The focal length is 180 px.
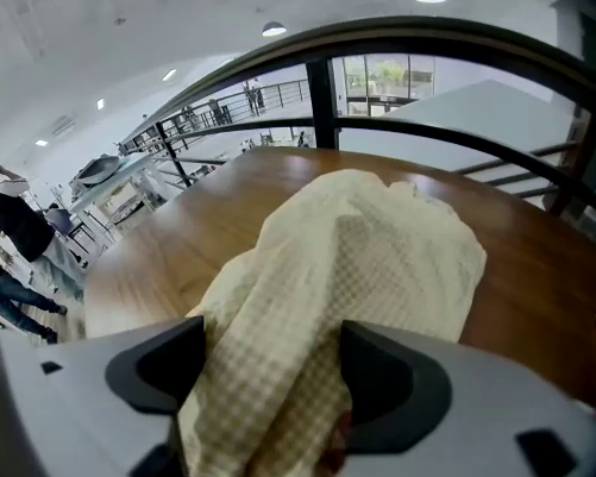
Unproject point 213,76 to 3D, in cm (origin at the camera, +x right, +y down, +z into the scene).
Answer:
(-29.1, -59.9, 47.4)

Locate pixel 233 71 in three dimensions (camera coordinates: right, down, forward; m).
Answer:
(-0.190, -0.540, 0.426)

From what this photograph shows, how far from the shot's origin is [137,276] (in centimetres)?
21.0

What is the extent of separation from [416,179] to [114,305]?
1.730ft

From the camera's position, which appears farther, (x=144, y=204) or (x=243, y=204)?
(x=144, y=204)

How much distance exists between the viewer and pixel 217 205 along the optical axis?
312mm

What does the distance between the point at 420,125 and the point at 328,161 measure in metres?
0.23

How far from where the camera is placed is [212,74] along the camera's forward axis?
1.552ft

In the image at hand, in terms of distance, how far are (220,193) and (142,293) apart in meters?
0.24

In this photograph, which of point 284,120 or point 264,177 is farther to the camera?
point 284,120

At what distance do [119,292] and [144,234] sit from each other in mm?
139

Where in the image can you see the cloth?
(365, 240)

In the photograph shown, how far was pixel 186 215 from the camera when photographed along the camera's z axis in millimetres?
306

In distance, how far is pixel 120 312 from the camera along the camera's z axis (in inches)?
6.54

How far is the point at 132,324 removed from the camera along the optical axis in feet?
0.51

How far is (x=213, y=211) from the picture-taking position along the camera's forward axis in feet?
0.98

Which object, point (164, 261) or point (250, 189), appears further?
point (250, 189)

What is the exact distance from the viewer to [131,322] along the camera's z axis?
0.511ft
